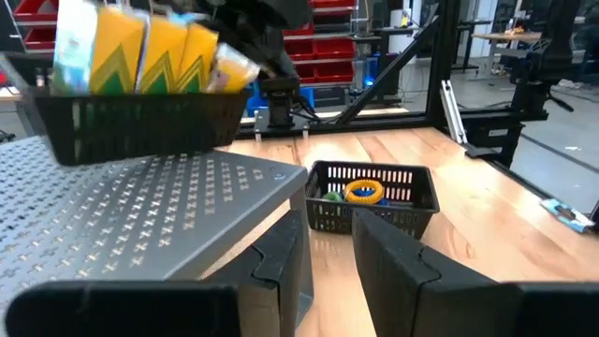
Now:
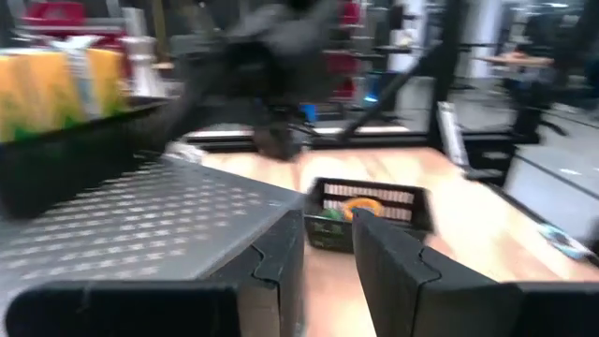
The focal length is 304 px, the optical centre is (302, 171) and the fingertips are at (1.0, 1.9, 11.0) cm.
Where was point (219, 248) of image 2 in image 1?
[224, 224]
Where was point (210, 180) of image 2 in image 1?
[215, 160]
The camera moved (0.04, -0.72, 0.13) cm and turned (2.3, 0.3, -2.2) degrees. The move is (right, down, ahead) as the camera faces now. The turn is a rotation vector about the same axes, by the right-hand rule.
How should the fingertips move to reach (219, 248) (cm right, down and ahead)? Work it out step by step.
Match in image 1: (224, 224)
Lens distortion: small
With the camera's turn undone = (224, 224) rotated by (-2.3, -0.3, 2.2) degrees = (219, 234)
Disparity in y = 234 - 248 = -14 px
Pixels from centre = 234 - 171 = 63 px
Depth = (focal length · move down - pixels from centre · move ahead) / disparity = (304 · (-0.72) - 63 · 0.13) / (-14) = (-218.88 - 8.19) / (-14) = -227.07 / (-14) = 16.2 cm
Right of the camera = (x - centre x) · depth / focal length = (219 - 302) · 16.2 / 304 = -4.4 cm
Down from the camera = (y - centre y) · depth / focal length = (248 - 171) · 16.2 / 304 = 4.1 cm
Offset = (right, down, depth) - fingertips = (-4.4, 4.1, 16.2) - (1.0, 1.9, 11.0) = (-5.4, 2.2, 5.2) cm
Would the fingertips close on that exact spot? no
